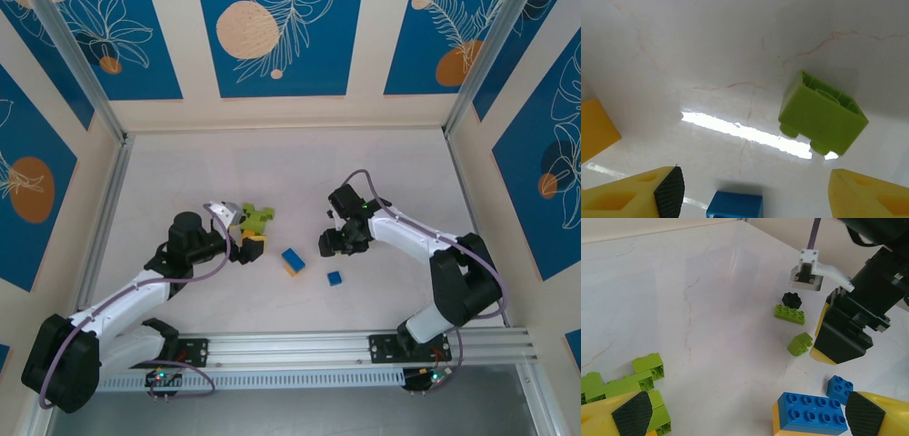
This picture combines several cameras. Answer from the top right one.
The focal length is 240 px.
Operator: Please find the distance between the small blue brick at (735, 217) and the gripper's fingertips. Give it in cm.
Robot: 5.8
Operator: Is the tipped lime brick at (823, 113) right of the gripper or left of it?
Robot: right
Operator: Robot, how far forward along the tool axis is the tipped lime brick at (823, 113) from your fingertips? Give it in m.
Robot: 0.013
